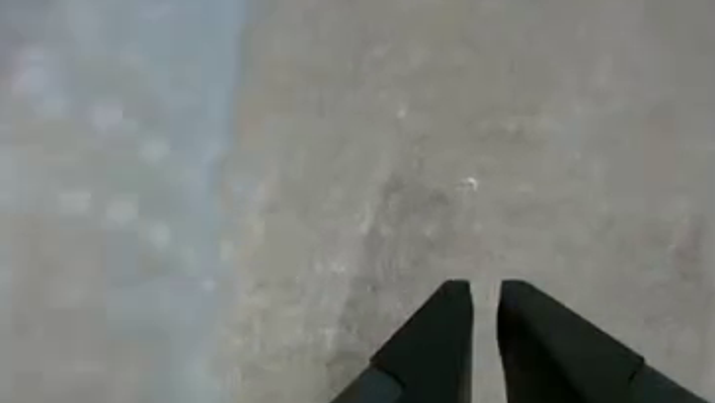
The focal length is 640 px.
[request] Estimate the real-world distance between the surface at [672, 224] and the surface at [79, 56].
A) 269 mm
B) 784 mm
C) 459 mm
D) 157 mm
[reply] D)
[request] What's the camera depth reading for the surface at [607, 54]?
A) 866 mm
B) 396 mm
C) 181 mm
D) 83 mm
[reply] C)
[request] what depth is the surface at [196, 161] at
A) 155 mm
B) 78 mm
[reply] A)
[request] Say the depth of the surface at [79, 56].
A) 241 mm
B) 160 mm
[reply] B)
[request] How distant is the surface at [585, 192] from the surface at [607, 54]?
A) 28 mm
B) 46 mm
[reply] B)
